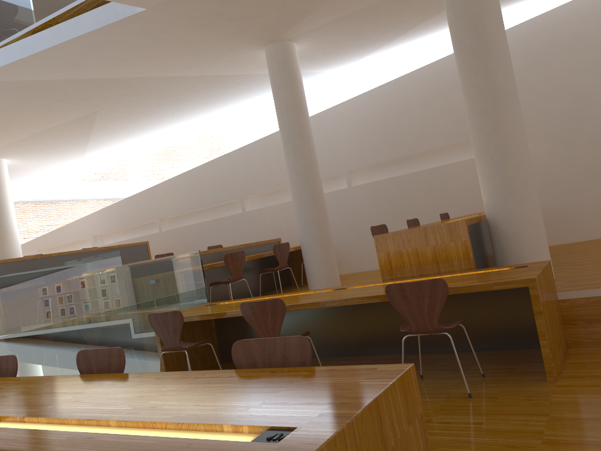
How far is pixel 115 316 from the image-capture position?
4.43 meters

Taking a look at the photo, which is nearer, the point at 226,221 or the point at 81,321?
the point at 81,321

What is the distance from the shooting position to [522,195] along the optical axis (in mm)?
4129

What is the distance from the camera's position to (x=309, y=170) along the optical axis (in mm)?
6695

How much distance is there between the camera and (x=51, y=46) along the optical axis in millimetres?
6028

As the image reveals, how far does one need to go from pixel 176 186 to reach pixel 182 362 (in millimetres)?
6124

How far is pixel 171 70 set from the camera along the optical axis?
7335mm

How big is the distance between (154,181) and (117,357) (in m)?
8.67

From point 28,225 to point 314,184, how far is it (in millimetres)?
9753

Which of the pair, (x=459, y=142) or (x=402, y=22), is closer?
(x=402, y=22)

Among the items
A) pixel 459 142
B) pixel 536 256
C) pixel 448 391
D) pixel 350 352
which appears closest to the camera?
pixel 448 391

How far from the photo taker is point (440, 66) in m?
7.53

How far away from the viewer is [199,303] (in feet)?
17.0

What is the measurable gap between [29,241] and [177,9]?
9.84 meters

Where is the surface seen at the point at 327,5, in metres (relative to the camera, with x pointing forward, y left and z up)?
(5.86, -0.31, 2.48)

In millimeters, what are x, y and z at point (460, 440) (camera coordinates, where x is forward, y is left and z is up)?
(2440, -750, -1006)

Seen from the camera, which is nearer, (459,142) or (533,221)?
(533,221)

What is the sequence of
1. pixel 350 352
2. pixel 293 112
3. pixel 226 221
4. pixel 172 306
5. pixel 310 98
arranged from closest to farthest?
pixel 350 352 → pixel 172 306 → pixel 293 112 → pixel 310 98 → pixel 226 221

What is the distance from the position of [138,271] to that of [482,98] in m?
3.88

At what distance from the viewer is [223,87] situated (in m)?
8.32

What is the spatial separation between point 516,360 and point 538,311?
0.66m

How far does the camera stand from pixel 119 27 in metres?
5.72

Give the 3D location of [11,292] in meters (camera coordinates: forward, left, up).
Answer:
(6.70, 3.72, -0.86)
